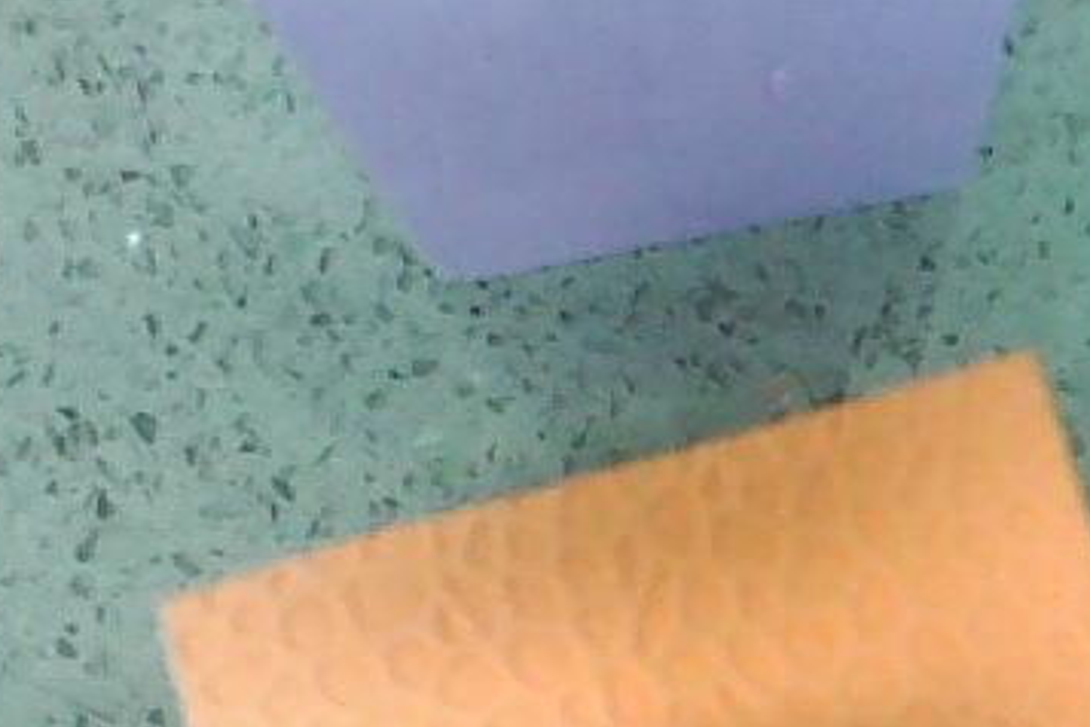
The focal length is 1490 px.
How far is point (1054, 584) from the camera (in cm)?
9.4
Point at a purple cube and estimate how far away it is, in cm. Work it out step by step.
Location: (569, 65)
Opposite edges: (309, 76), (996, 76)
Size in the image = 996 - 309 = 687 px
True size ~ 6.2 cm
Depth = focal length * true size / size in the image = 1490 * 6.2 / 687 = 13.4 cm
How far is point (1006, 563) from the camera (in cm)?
9.4
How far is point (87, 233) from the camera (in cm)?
17.0
